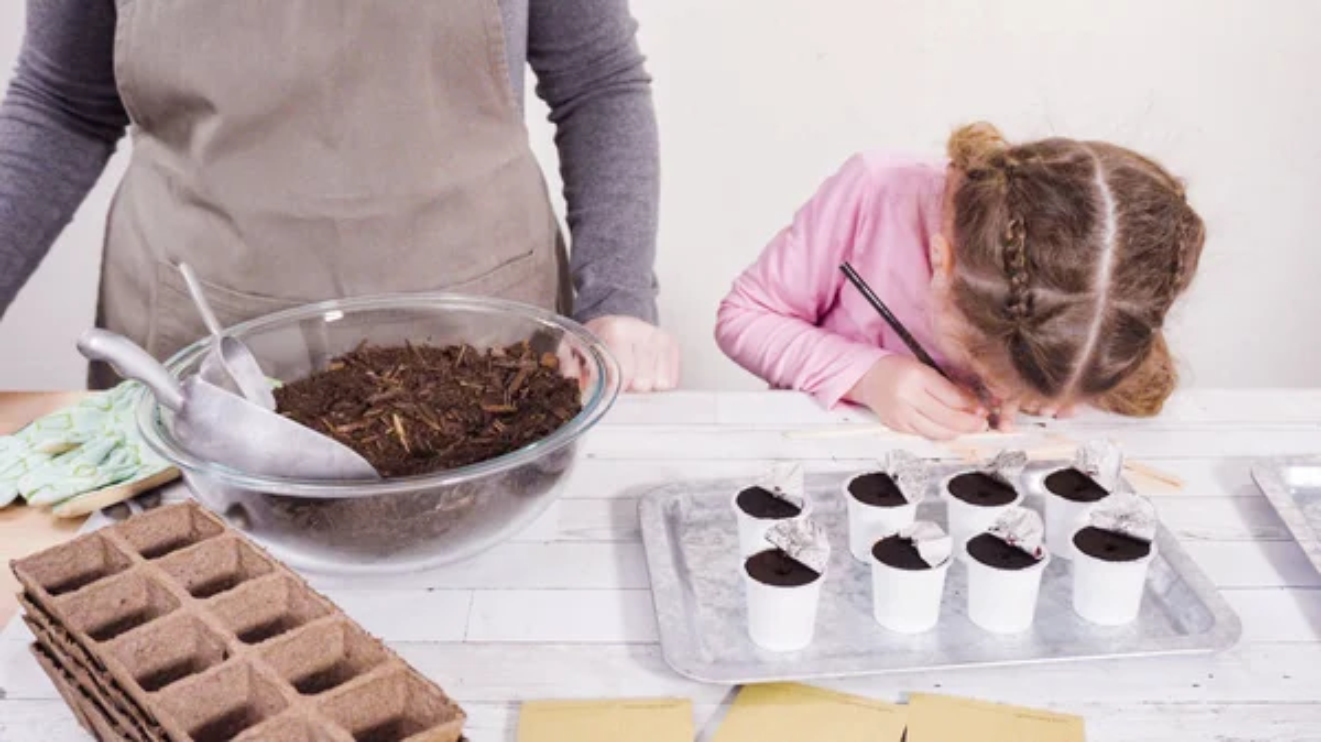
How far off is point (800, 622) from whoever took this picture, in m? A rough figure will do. about 1.1 m
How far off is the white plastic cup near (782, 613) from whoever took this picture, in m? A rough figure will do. about 1.1 m
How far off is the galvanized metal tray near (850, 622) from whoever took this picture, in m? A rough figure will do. about 1.2 m
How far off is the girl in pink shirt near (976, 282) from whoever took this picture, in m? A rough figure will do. about 1.4 m
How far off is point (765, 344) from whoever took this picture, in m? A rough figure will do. about 1.6 m
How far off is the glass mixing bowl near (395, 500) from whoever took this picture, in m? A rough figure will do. about 1.1 m
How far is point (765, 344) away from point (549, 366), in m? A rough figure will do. about 0.4 m
